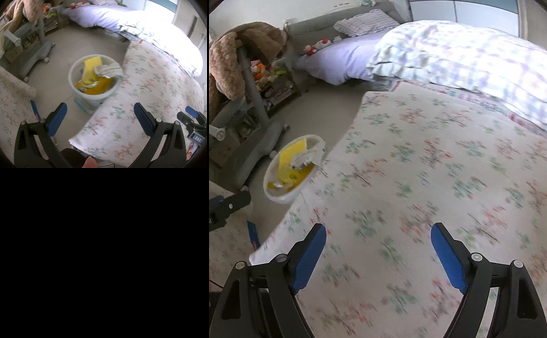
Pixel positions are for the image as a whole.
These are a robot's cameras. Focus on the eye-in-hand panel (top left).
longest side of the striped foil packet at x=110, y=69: 94 mm
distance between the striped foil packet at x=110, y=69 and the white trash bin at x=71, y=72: 136 mm
